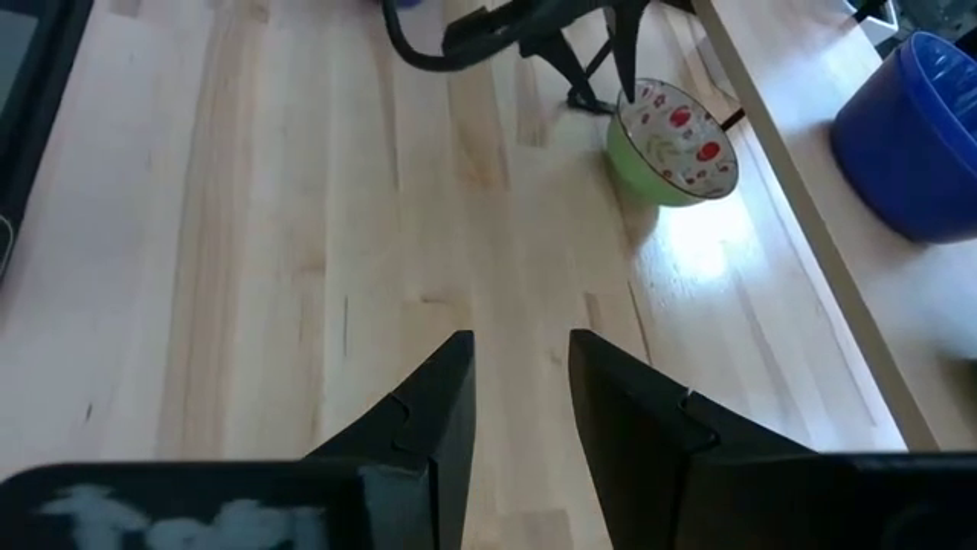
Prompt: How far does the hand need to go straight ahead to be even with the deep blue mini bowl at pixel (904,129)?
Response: 15.8 cm.

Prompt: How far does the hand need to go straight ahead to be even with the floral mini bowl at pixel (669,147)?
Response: 36.0 cm.

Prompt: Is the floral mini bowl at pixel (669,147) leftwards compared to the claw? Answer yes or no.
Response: No.

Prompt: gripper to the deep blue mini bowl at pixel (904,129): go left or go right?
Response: Right.

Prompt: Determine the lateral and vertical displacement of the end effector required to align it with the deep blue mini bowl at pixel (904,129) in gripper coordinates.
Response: 19.7 cm to the right and 3.7 cm up.

